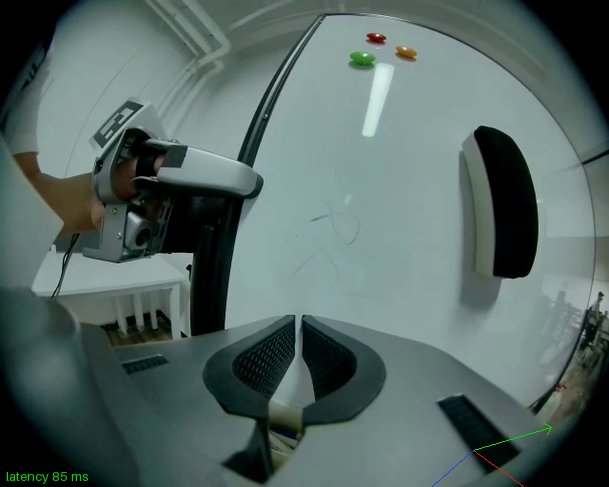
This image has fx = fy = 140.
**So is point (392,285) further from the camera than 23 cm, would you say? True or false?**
False

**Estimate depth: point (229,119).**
Measured from the camera, point (229,119) is 85 cm away.

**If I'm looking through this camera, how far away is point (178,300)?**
Point (178,300) lies at roughly 72 cm from the camera.

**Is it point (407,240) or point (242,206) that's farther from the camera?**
Of point (407,240) and point (242,206), the one sitting further away is point (242,206).

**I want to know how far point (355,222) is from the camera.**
From the lens, point (355,222) is about 11 cm away.

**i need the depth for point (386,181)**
The image puts point (386,181) at a depth of 10 cm.

